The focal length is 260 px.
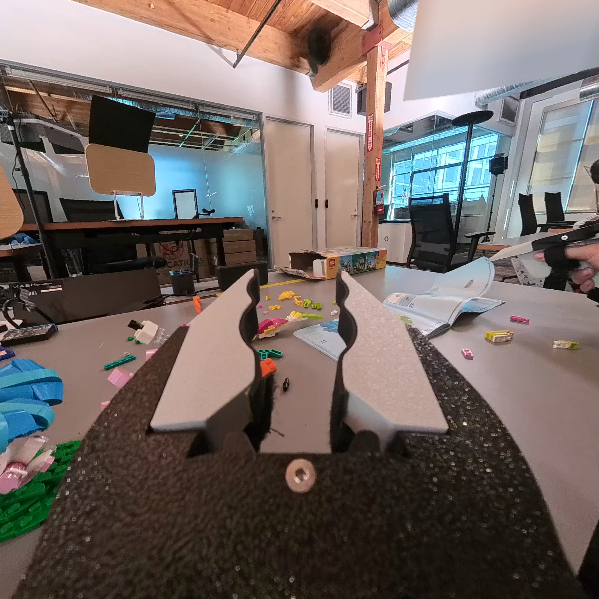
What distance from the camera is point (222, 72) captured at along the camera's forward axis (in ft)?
11.25

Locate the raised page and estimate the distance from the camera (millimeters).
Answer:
[468,284], 459 millimeters

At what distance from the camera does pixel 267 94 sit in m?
3.82

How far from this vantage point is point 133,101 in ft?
10.24

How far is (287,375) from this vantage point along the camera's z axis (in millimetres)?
277

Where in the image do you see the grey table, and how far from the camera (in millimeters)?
(520, 382), 251 millimeters

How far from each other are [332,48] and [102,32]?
2911mm

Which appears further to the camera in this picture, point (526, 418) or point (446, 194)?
point (446, 194)

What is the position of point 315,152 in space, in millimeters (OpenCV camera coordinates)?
(272, -2597, 4466)

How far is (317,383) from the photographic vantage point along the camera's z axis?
260 mm

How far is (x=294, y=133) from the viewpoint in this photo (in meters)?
4.25

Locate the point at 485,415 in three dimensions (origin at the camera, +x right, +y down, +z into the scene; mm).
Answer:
(47, 29, 65)

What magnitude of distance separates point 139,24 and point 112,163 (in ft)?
9.74

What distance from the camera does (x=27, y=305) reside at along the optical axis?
42.8cm

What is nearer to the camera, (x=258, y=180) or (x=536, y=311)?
(x=536, y=311)

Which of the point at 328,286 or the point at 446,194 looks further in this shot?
the point at 446,194

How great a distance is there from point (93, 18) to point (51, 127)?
2.78 meters

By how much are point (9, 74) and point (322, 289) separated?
4.18 meters

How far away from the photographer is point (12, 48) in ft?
7.99
